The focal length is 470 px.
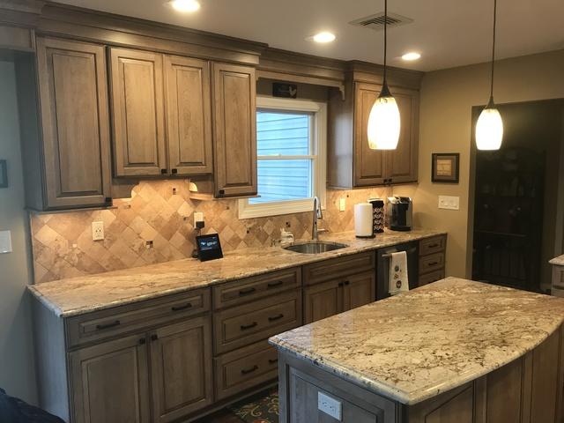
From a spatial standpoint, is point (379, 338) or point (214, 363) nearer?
point (379, 338)

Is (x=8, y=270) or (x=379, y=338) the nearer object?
(x=379, y=338)

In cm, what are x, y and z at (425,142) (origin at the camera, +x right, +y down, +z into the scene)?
(149, -72, 486)

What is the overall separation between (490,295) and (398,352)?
1.05 m

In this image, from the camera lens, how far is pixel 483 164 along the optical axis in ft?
19.4

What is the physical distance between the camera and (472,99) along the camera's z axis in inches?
174

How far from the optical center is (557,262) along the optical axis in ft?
11.1

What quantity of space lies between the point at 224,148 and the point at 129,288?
119cm

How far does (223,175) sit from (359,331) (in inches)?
65.7

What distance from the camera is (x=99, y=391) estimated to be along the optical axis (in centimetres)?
248

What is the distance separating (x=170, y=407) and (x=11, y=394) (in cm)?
96

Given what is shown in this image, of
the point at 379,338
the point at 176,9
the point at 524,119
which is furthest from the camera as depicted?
the point at 524,119

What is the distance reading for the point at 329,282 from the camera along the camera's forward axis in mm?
3654

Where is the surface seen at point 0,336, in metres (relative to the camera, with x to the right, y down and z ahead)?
(-1.65, 0.73, 2.73)

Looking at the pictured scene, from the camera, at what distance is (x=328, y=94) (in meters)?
4.45

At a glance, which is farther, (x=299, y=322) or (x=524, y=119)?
(x=524, y=119)

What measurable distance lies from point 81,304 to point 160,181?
1.15 m

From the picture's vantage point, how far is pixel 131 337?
102 inches

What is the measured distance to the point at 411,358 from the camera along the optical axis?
5.84 feet

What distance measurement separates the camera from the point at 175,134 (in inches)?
120

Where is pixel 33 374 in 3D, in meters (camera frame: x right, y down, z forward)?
(-1.52, 1.00, 2.86)

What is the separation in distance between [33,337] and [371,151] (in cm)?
315

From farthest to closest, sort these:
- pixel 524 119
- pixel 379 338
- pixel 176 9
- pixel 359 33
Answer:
pixel 524 119, pixel 359 33, pixel 176 9, pixel 379 338
